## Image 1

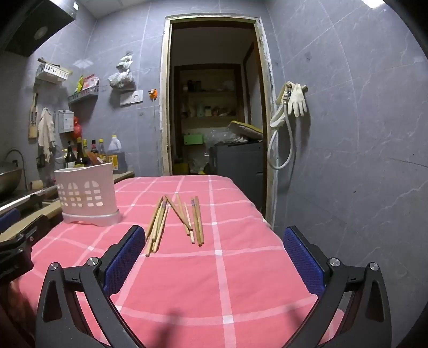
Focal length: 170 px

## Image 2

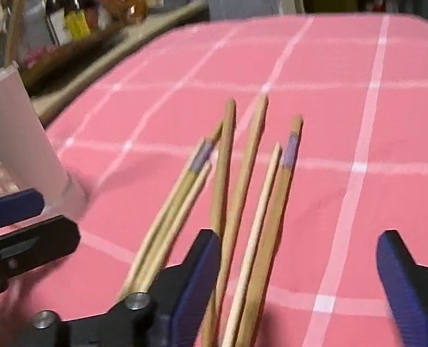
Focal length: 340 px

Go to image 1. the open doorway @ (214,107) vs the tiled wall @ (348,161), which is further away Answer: open doorway
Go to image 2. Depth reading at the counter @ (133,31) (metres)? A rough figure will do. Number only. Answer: 0.8
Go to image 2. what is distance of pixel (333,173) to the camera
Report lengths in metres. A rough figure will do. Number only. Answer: 0.2
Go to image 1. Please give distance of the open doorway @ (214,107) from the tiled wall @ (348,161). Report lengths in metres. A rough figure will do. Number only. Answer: 2.0
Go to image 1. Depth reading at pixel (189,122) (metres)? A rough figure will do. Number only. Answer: 2.2
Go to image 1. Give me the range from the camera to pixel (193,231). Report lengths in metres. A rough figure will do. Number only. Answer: 0.3
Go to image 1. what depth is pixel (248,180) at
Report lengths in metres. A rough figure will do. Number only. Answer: 1.4
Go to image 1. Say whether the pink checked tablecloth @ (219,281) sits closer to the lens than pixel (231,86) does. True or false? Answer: true
